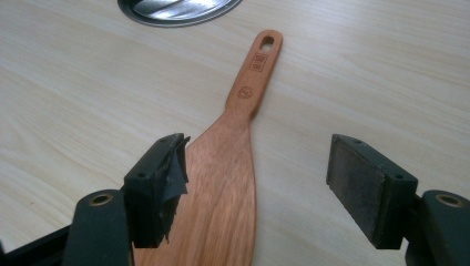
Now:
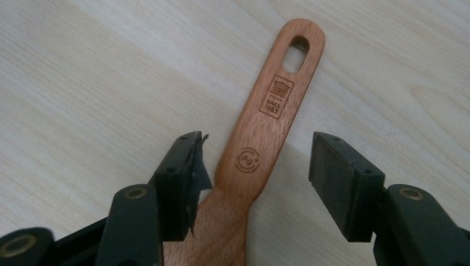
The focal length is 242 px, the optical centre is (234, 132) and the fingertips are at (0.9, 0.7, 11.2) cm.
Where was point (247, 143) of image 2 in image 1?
[243, 84]
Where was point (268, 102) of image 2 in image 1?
[254, 65]
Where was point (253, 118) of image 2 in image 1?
[245, 72]
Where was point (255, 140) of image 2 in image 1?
[248, 82]
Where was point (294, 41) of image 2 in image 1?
[265, 40]
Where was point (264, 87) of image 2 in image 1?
[250, 59]
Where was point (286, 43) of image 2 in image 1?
[260, 40]
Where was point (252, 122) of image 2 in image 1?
[245, 74]
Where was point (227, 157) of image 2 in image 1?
[232, 94]
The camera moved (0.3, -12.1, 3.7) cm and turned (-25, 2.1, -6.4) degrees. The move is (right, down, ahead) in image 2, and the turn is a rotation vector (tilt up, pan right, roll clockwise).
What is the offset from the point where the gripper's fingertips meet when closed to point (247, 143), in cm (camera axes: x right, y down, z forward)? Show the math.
Match in image 1: (243, 84)
Lens distortion: small
Without the rotation = (243, 84) rotated by (25, -2.1, 6.4) degrees = (248, -44)
Parallax in y = -44 - 143 = -187 px
Pixels from centre = -44 - 132 = -176 px
Depth = (focal length * move down - pixels from centre * move ahead) / parallax = (242 * (-12.1) - (-176) * 3.7) / (-187) = (-2928.2 - (-651.2)) / (-187) = -2277 / (-187) = 12.2 cm
Right of the camera = (x - centre x) * depth / focal length = (247 - 234) * 12.2 / 242 = 0.7 cm
Down from the camera = (y - centre y) * depth / focal length = (143 - 132) * 12.2 / 242 = 0.6 cm
From the fingertips = (right, down, depth) - fingertips = (0.7, 0.6, 12.2) - (0.9, 0.7, 11.2) = (-0.2, -0.1, 1.0) cm
Between the fingers? maybe
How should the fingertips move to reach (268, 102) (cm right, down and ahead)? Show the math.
Match in image 1: (254, 65)
Lens distortion: small
Without the rotation = (254, 65) rotated by (25, -2.1, 6.4) degrees = (265, -70)
Parallax in y = -70 - 102 = -172 px
Pixels from centre = -70 - 132 = -202 px
Depth = (focal length * move down - pixels from centre * move ahead) / parallax = (242 * (-12.1) - (-202) * 3.7) / (-172) = (-2928.2 - (-747.4)) / (-172) = -2180.8 / (-172) = 12.7 cm
Right of the camera = (x - centre x) * depth / focal length = (268 - 234) * 12.7 / 242 = 1.8 cm
Down from the camera = (y - centre y) * depth / focal length = (102 - 132) * 12.7 / 242 = -1.6 cm
From the fingertips = (right, down, depth) - fingertips = (1.8, -1.6, 12.7) - (0.9, 0.7, 11.2) = (0.9, -2.3, 1.5) cm
Between the fingers? no
